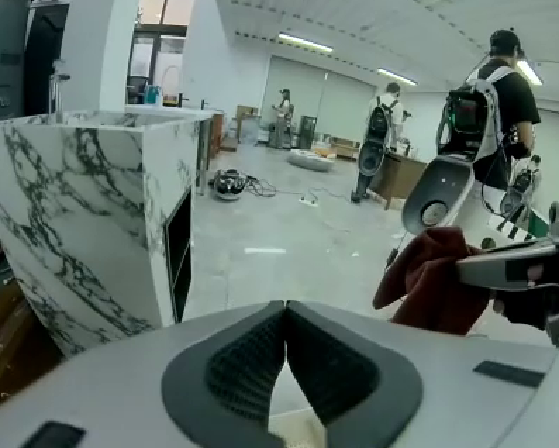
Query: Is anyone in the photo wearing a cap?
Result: Yes
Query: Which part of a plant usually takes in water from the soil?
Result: The roots
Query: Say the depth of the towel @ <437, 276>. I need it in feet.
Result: 0.6
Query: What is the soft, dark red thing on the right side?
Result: A cloth
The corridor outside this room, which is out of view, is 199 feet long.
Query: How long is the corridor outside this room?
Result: 199 feet
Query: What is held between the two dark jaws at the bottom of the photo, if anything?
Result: Nothing
